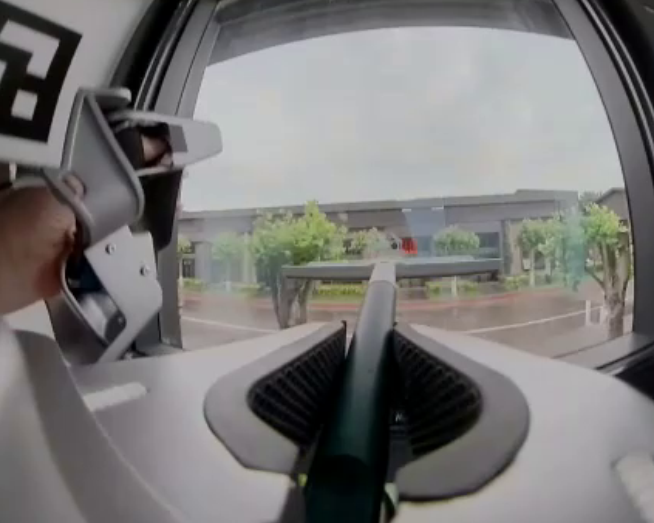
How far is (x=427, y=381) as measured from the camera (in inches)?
3.09

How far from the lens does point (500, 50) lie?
0.719ft

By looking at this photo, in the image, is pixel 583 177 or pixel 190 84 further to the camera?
pixel 190 84

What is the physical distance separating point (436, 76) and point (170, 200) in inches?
15.57

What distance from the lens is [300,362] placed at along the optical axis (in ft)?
0.26

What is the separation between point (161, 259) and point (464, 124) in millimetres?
588

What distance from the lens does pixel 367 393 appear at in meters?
0.09

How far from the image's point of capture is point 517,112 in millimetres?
237

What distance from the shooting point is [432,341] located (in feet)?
0.28

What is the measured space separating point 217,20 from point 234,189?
1.440 ft

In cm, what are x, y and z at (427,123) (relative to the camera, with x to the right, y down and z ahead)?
(14.8, -20.7, 28.8)

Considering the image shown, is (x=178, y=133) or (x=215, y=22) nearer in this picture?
(x=178, y=133)

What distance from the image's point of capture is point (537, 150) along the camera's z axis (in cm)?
23.8

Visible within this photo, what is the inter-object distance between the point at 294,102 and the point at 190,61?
279mm

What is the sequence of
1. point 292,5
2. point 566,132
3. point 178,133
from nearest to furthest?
point 178,133 → point 566,132 → point 292,5

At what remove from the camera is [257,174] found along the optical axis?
374mm

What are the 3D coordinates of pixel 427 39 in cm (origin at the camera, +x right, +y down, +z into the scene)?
(15.6, -37.4, 25.8)

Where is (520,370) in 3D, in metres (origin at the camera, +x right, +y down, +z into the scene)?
(0.056, 0.037, 0.055)

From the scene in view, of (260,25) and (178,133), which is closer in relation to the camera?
(178,133)

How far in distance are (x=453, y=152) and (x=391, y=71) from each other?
0.17 meters

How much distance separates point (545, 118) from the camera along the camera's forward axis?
0.22 metres

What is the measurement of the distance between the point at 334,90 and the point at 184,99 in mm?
314

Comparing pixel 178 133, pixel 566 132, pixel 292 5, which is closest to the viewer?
pixel 178 133
